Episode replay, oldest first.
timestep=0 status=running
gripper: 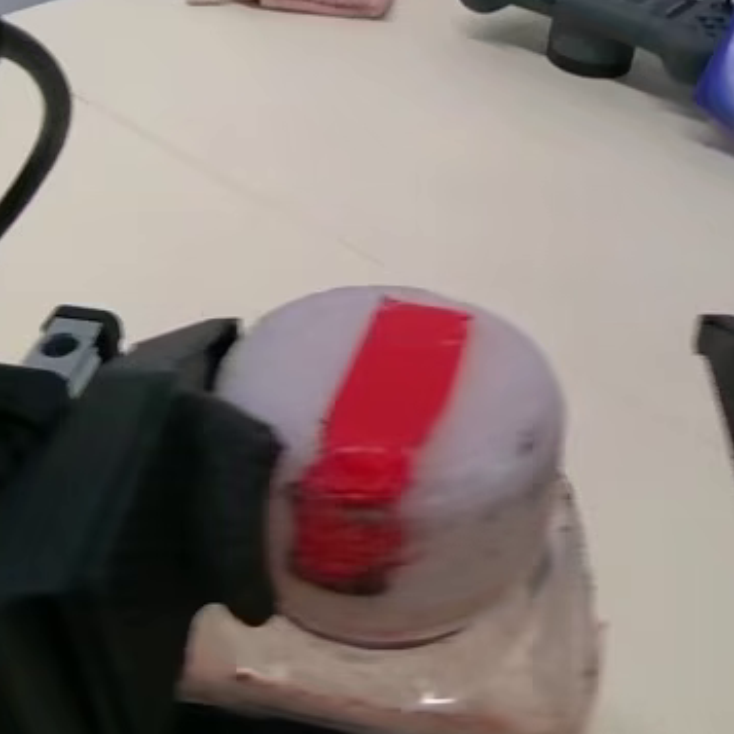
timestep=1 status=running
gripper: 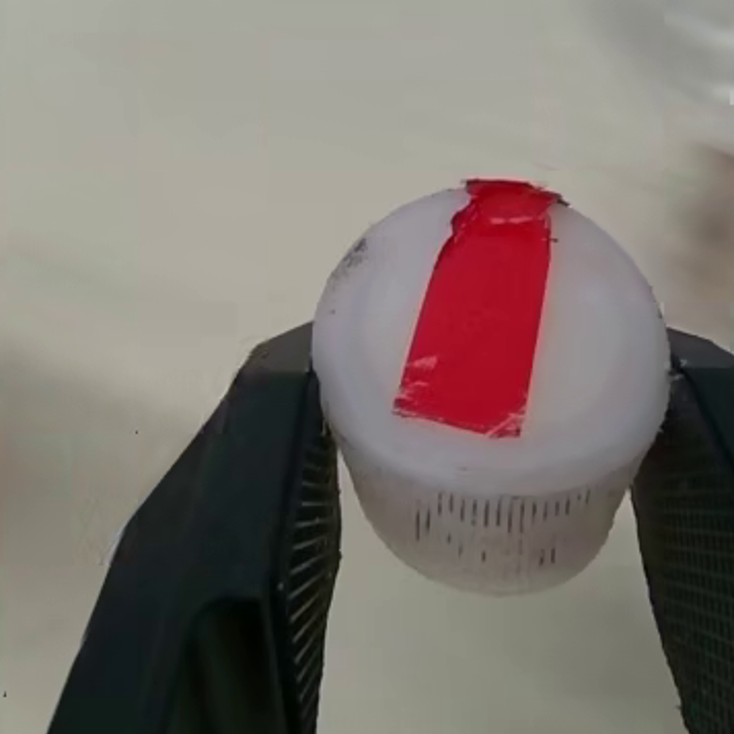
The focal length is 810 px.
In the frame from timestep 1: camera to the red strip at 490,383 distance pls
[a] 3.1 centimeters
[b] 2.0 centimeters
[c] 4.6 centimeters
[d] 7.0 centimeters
[d] 7.0 centimeters

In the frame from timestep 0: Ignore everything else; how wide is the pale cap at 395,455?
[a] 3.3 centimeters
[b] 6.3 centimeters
[a] 3.3 centimeters

